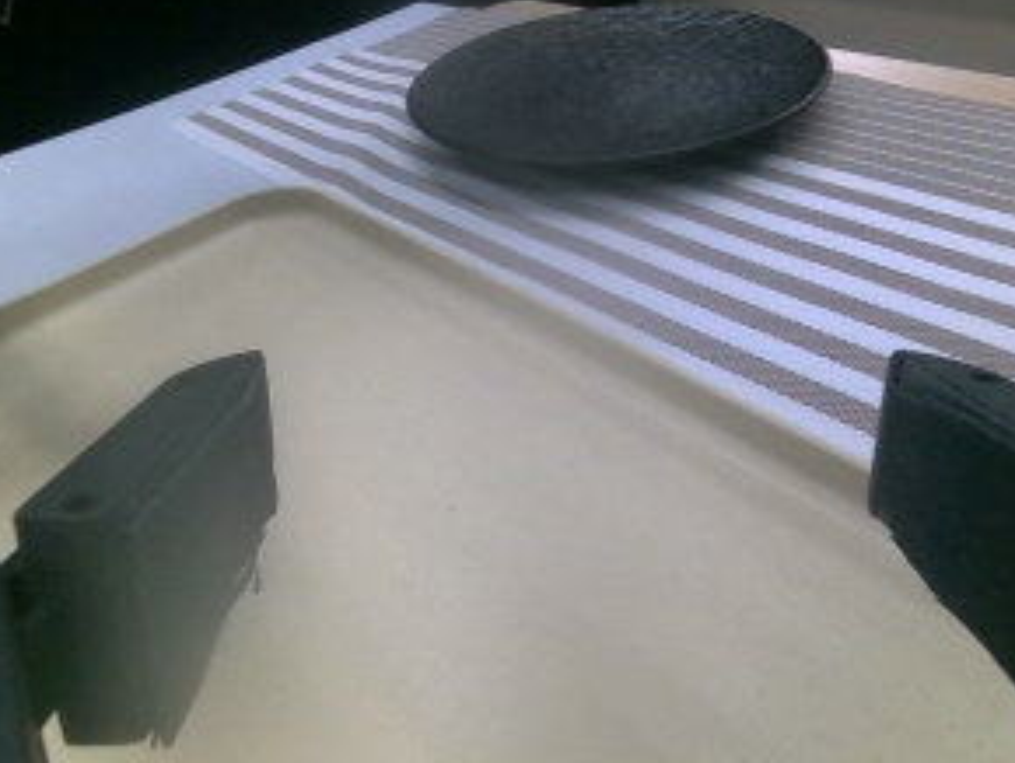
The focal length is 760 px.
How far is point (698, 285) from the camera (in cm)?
26.9
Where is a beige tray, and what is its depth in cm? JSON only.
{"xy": [589, 579], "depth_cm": 17.9}
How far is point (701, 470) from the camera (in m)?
0.200
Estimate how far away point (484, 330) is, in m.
0.258
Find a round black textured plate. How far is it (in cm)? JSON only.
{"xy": [642, 82], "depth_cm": 40.3}
